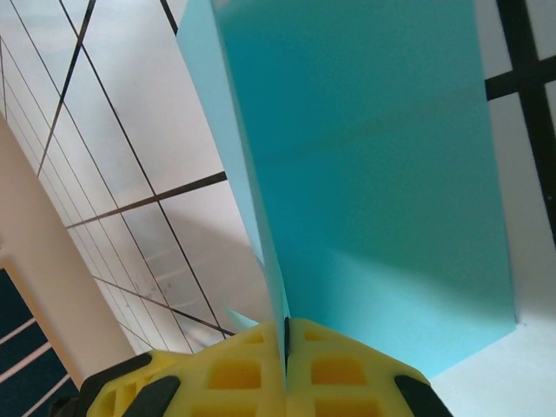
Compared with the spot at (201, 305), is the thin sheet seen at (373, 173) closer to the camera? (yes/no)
yes
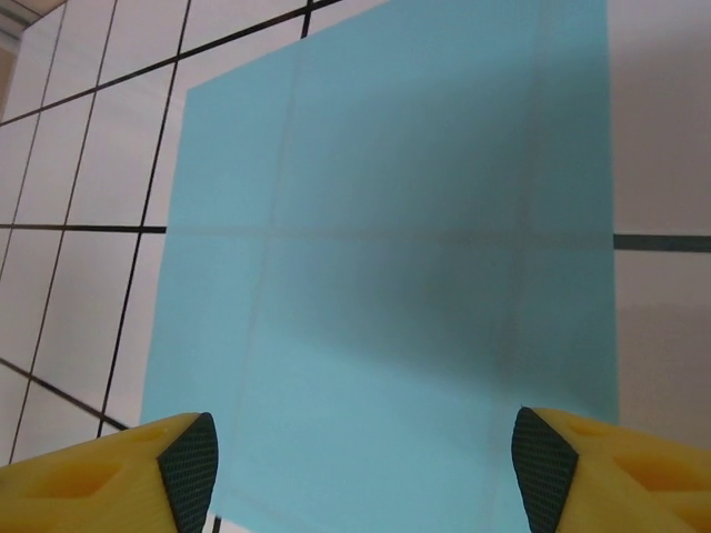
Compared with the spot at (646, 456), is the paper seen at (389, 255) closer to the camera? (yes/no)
no
